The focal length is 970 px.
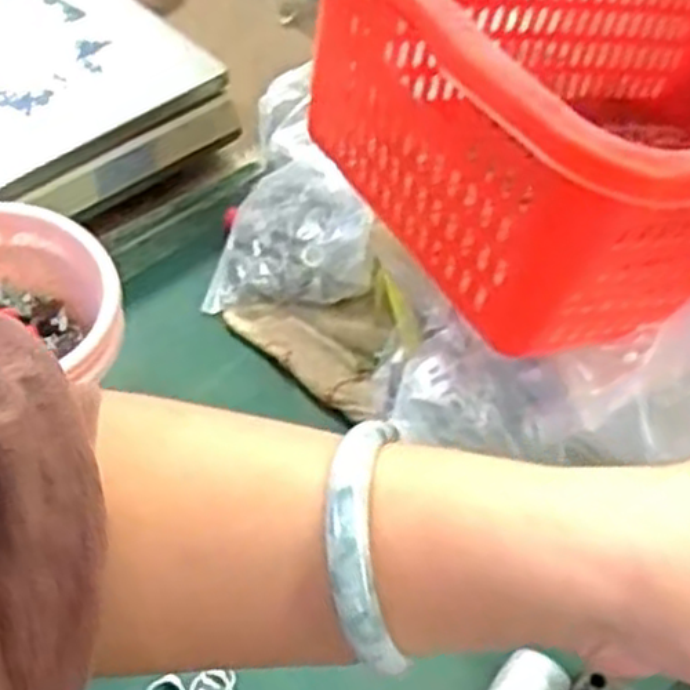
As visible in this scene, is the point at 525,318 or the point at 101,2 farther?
the point at 101,2

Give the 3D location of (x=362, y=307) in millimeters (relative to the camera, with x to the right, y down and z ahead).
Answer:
(12, -27, 757)

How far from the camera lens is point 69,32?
0.82 m

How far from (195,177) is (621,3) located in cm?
36.4

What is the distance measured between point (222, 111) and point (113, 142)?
10.3 centimetres

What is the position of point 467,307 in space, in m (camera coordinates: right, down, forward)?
(0.069, -0.020, 0.569)

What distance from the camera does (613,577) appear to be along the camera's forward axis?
0.695ft

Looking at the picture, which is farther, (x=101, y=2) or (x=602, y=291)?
(x=101, y=2)

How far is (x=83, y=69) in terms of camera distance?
79.3 centimetres

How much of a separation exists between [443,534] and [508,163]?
320 mm

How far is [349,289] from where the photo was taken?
752 millimetres

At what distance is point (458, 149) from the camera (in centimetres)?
53.4

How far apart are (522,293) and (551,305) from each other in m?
0.02

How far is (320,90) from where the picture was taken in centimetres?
64.5

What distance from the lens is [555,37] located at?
785mm

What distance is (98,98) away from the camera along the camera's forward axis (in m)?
0.79

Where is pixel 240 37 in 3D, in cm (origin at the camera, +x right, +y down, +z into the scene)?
(-10.4, -29.8, 99.5)

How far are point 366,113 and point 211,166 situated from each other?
29.5 cm

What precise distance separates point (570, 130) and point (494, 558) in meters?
0.28

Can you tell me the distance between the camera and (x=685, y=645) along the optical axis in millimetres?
212
